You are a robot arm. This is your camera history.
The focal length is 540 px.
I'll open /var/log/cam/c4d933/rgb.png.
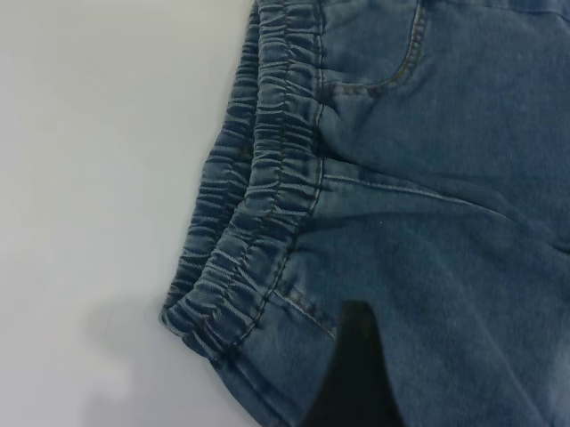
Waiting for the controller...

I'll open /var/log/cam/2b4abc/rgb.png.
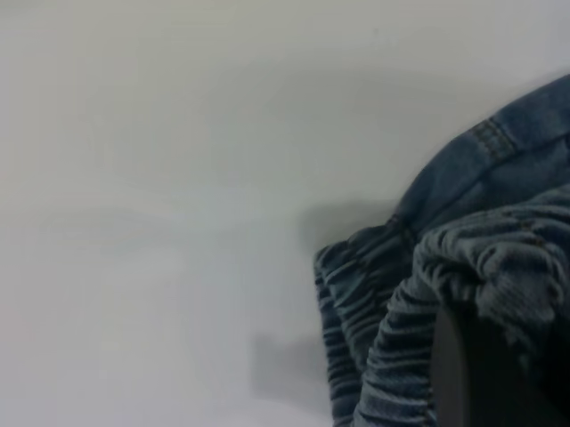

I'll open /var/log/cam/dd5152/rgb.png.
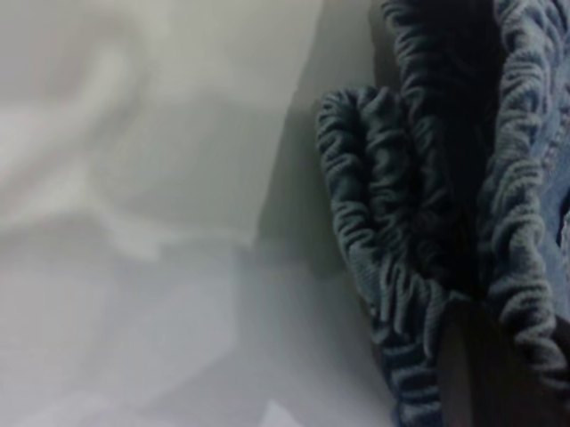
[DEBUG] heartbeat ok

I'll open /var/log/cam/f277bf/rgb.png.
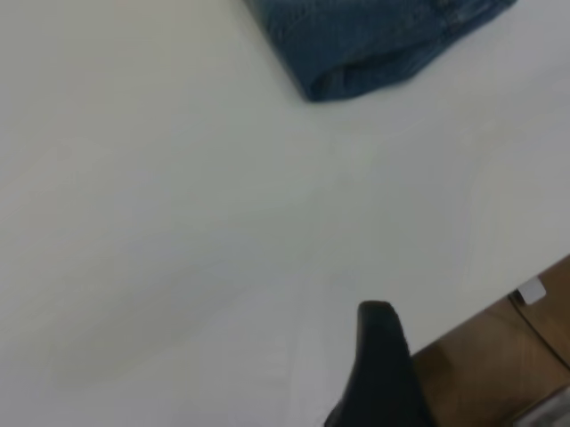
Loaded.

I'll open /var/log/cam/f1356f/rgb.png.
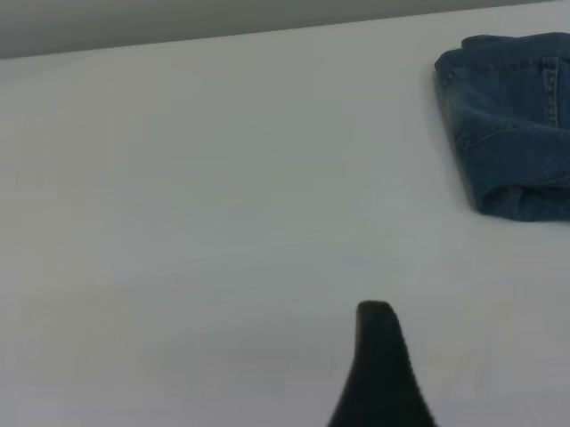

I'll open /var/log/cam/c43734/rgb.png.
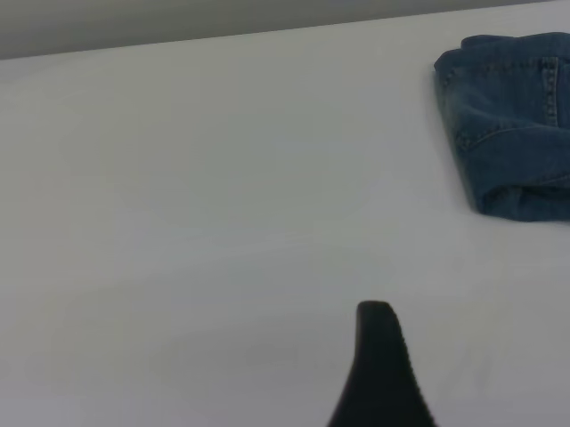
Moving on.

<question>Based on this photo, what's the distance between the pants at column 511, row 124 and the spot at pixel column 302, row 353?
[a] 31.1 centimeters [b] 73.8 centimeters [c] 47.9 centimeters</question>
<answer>[a]</answer>
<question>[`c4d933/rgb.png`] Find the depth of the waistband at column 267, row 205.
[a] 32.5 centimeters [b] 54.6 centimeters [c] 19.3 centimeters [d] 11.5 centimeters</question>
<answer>[a]</answer>
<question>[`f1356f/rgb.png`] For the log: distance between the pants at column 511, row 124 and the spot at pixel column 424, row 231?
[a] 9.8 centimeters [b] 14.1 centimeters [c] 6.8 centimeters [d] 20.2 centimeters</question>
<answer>[b]</answer>
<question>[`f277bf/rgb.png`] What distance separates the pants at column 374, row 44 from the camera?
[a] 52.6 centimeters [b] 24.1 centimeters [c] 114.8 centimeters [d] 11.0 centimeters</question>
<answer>[a]</answer>
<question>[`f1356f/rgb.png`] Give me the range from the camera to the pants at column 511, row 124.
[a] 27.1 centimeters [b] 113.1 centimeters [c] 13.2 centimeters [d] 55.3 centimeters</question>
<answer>[d]</answer>
